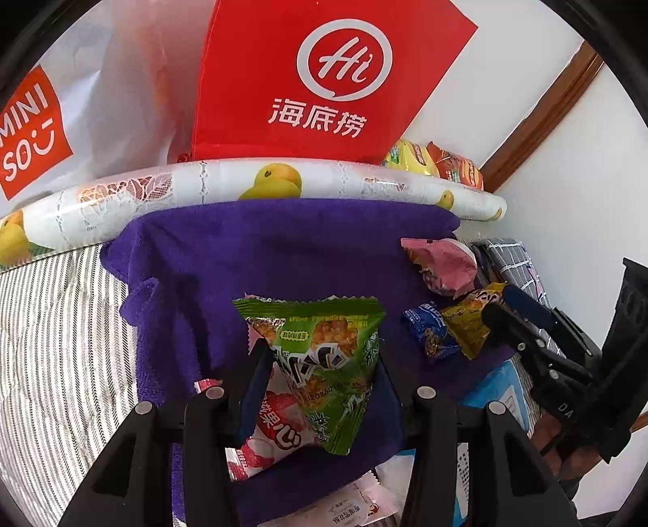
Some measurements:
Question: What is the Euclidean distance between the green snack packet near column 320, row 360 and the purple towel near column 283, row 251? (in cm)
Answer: about 13.0 cm

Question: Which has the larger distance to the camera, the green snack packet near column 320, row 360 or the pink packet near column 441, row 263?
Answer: the pink packet

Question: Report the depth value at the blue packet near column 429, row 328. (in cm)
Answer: about 21.3 cm

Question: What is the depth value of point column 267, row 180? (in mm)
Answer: about 179 mm

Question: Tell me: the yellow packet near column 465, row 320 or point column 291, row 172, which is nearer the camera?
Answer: point column 291, row 172

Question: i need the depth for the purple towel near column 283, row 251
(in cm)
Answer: about 20.5 cm

